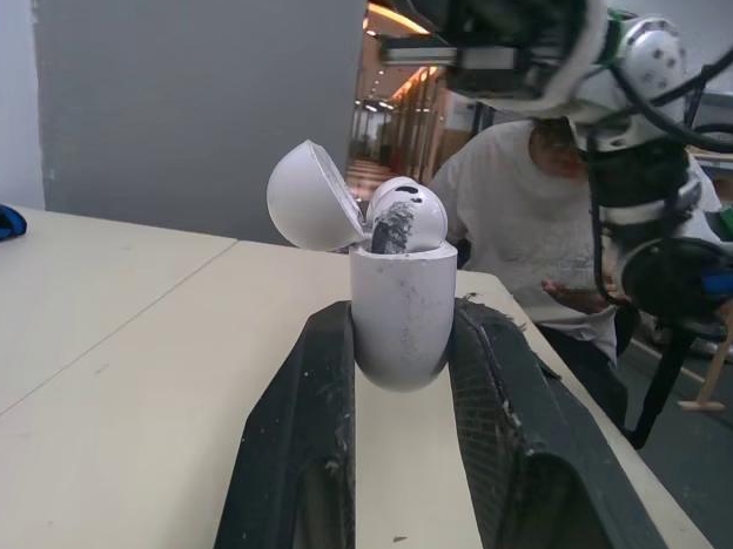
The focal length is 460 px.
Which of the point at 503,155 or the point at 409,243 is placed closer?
the point at 409,243

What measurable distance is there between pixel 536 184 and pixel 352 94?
0.44 metres

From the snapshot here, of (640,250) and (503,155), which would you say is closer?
(640,250)

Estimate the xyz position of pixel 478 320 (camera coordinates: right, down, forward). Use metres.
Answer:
(0.020, 0.008, 0.082)

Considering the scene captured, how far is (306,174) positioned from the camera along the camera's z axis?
8.9cm

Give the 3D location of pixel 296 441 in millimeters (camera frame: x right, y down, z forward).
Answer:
(-9, 22, 61)

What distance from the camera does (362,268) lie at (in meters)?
0.08

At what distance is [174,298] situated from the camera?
448 millimetres

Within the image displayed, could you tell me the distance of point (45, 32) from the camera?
0.69 meters

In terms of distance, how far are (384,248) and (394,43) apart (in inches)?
6.00

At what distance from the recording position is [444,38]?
7.77 inches

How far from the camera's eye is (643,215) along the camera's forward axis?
11.29 inches

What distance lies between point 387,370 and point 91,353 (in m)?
0.32

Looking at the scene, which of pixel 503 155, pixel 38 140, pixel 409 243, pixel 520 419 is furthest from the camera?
pixel 503 155

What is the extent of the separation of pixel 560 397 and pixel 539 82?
0.627 feet

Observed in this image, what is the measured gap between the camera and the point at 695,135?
249 millimetres

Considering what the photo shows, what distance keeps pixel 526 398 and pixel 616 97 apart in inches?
9.55

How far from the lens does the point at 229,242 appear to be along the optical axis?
0.69m

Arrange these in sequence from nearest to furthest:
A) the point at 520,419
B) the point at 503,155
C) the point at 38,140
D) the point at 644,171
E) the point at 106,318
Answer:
the point at 520,419
the point at 644,171
the point at 106,318
the point at 38,140
the point at 503,155

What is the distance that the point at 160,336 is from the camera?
1.214 ft

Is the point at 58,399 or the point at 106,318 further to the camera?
the point at 106,318

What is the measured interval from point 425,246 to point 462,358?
2.1 cm

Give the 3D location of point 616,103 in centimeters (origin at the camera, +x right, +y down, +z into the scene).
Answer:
(13.5, -9.3, 25.0)
